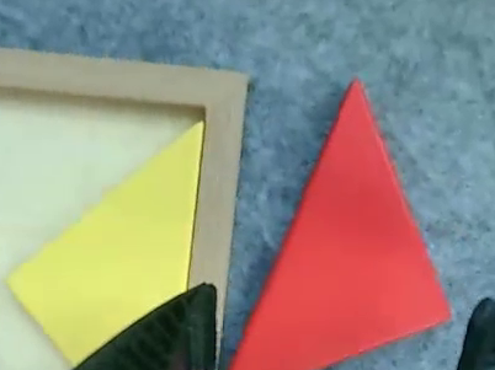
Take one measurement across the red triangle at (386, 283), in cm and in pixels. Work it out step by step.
Physical size ≈ 4.7 cm
Endpoints: (284, 241), (449, 310)
Size in pixels = √((449 − 284)² + (310 − 241)²) = 179 px
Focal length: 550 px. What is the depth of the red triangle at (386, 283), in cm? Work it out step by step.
Depth = focal length × physical size / size in pixels = 550 × 4.7 / 179 = 14.4 cm
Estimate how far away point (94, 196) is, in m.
0.15
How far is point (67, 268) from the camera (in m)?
0.15
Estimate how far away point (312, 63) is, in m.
0.15
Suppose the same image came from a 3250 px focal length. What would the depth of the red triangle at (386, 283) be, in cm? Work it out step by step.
Depth = focal length × physical size / size in pixels = 3250 × 4.7 / 179 = 85.3 cm
